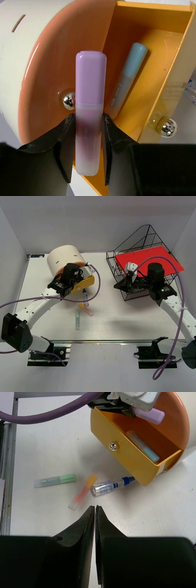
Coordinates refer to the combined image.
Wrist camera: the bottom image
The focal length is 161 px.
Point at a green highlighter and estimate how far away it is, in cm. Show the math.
Position in the image: (54, 480)
Edge pixels: (34, 484), (76, 477)
Span in the image = √((76 - 34)² + (484 - 477)²) = 43 px
Actual span ≈ 12.2 cm
Depth = focal length × actual span / span in the image = 161 × 12.2 / 43 = 45.7 cm
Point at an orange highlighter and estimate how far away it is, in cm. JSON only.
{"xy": [83, 491], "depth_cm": 44.5}
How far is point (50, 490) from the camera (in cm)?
45.5
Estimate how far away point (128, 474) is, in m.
0.500
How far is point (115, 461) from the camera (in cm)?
52.0
